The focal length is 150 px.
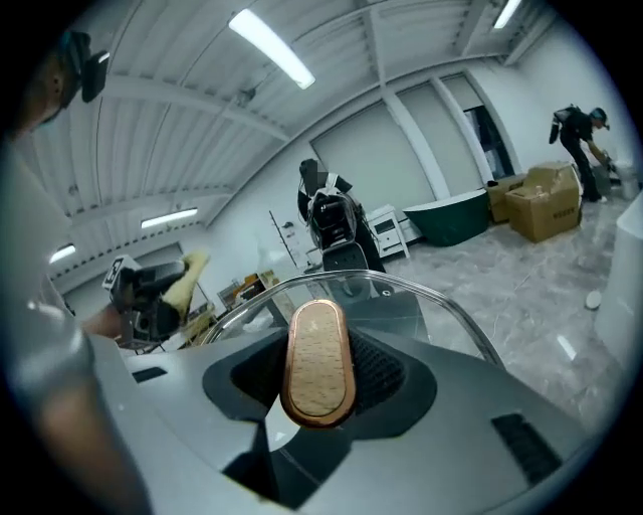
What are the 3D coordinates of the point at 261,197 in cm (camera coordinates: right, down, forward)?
(-135.2, -128.2, 322.7)

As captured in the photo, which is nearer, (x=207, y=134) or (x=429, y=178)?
(x=207, y=134)

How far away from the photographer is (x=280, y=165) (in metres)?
2.837

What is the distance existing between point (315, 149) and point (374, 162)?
1.133 m

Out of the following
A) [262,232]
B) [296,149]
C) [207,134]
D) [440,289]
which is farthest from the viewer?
[262,232]

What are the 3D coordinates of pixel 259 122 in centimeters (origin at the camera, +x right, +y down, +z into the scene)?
(-88.1, -189.2, 169.1)

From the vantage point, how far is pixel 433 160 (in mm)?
1887

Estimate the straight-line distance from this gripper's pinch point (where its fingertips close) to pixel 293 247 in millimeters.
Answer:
3116

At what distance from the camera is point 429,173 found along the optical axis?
1.987 meters

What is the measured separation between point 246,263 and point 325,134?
3701mm

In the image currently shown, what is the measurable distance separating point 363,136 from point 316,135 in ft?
2.800

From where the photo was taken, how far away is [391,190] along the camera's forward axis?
2414mm

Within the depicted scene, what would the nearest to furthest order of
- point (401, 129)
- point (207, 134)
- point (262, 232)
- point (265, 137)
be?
point (207, 134) → point (401, 129) → point (265, 137) → point (262, 232)

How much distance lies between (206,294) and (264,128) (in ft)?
14.405

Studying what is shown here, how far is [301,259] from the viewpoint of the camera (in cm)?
313.8

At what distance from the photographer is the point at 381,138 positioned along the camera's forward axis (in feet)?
7.119

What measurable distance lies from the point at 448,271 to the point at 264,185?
11.756ft

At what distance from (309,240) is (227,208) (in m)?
2.578

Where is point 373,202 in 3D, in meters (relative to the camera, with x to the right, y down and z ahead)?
(0.940, -0.921, 2.584)

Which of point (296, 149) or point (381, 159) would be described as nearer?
point (381, 159)

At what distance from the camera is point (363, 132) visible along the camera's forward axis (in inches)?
87.80

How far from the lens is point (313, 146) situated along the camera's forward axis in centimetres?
258.3

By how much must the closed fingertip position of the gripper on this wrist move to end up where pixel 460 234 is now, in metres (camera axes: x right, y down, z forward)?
(1.860, -0.305, 1.486)

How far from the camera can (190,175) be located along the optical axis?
202.6 centimetres

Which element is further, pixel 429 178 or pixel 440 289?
pixel 429 178

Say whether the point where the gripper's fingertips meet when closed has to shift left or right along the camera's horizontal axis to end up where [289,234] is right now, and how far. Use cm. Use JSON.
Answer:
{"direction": "left", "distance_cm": 65.4}

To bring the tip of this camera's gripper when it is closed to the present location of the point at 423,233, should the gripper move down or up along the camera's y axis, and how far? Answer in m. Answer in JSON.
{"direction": "up", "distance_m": 0.350}
